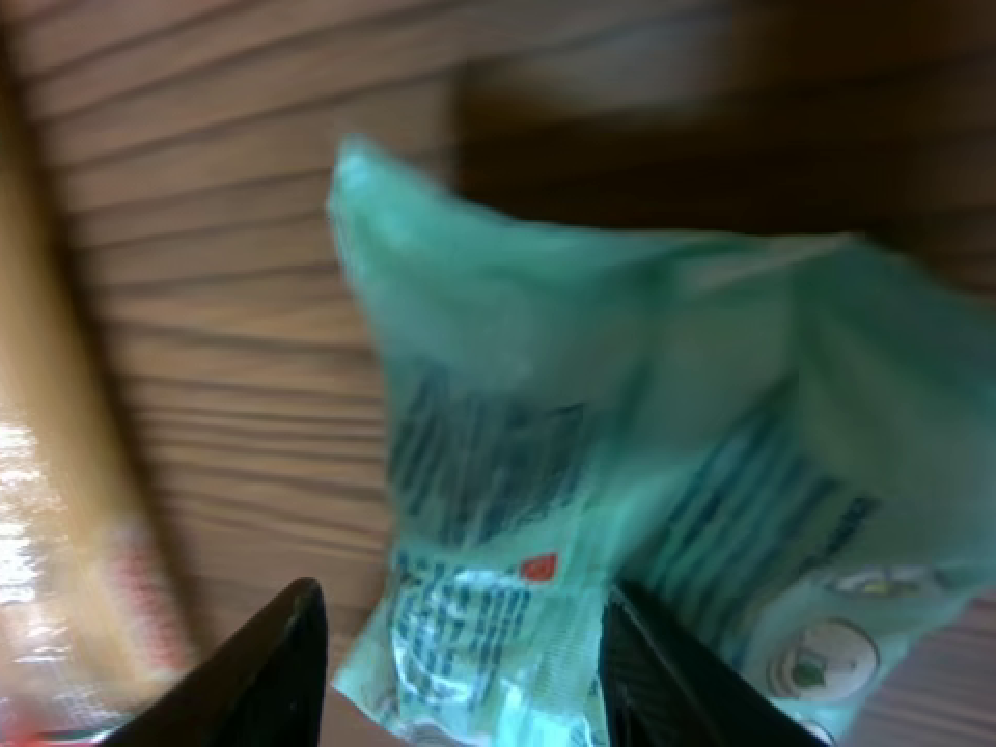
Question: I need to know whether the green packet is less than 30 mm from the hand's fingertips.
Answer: No.

